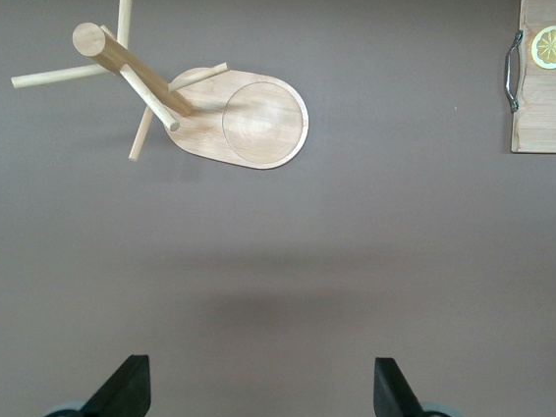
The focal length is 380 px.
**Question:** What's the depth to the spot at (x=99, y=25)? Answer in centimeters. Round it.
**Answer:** 56 cm or so.

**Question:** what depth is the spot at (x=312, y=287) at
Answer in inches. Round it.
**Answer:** Roughly 24 in.

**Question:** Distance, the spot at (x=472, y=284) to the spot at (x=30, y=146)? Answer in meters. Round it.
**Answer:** The distance is about 0.72 m.

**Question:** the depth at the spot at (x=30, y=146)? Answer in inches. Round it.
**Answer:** The spot at (x=30, y=146) sits about 23 in away.

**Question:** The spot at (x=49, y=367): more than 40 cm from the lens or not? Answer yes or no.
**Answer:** Yes.

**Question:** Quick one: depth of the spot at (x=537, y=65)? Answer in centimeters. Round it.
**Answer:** The depth is 55 cm.

